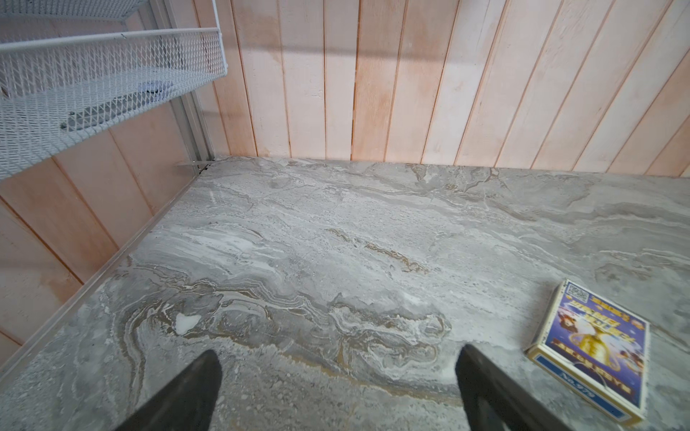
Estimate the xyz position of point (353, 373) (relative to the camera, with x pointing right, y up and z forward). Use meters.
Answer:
(0.012, -0.106, 0.181)

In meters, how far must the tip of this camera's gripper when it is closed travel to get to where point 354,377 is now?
0.103

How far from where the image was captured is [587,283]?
0.808 feet

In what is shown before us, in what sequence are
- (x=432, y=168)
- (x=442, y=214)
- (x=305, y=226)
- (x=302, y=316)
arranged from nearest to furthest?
(x=302, y=316) < (x=305, y=226) < (x=442, y=214) < (x=432, y=168)

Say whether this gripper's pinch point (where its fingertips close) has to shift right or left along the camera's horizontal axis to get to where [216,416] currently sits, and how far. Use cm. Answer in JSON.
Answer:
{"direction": "left", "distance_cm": 8.0}

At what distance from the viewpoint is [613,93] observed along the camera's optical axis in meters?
0.393

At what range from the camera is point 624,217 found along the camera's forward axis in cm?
33.2

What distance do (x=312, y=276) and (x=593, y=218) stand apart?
38.4 cm

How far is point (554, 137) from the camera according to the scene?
0.435 meters

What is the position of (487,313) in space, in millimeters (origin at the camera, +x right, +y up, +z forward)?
(136, -77, 219)

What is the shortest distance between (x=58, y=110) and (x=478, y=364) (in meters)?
0.260

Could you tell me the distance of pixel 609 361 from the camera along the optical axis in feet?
0.566

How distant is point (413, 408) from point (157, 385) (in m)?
0.181

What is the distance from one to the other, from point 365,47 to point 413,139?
165mm

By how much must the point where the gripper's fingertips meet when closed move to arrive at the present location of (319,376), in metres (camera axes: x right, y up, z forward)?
(-0.012, -0.056, 0.086)

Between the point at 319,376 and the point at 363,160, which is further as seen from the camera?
the point at 363,160

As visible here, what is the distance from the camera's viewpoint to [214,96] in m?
0.429

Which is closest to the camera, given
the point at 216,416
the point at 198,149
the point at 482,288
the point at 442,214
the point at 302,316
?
the point at 216,416

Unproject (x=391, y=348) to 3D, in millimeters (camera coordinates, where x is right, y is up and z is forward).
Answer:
(43, -95, 195)

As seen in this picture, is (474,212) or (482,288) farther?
(474,212)

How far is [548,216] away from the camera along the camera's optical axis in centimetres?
32.8

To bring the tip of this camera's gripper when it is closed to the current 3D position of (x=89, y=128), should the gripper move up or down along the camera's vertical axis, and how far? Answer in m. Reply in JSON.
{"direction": "up", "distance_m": 0.113}

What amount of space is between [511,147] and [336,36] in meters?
0.363

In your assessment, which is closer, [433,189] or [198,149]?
[433,189]

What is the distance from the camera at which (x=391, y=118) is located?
0.433m

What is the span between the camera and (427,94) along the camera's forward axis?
0.409 metres

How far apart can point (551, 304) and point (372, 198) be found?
0.219 metres
